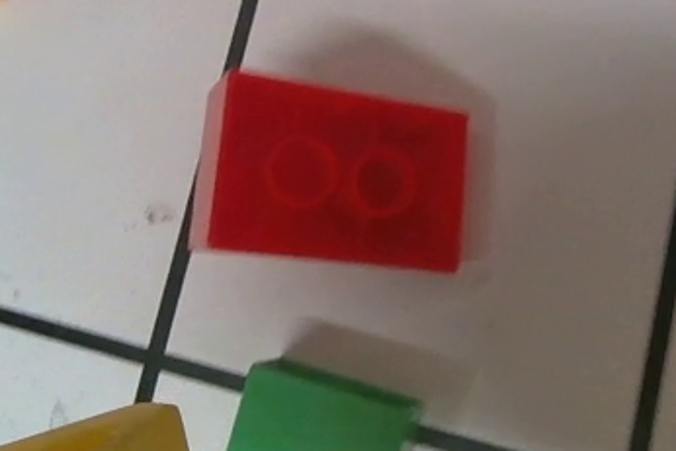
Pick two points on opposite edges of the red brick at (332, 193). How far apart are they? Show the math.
Actual span ≈ 3.2 cm
Opposite edges: (326, 259), (343, 88)
Apparent span = sqrt((343 - 326)^2 + (259 - 88)^2) = 172 px
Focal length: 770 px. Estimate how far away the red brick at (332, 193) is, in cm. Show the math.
Depth = focal length * actual span / apparent span = 770 * 3.2 / 172 = 14.3 cm
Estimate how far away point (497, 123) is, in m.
0.159
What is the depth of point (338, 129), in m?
0.143
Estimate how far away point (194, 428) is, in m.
0.159
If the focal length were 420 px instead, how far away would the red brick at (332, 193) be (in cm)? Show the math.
Depth = focal length * actual span / apparent span = 420 * 3.2 / 172 = 7.8 cm
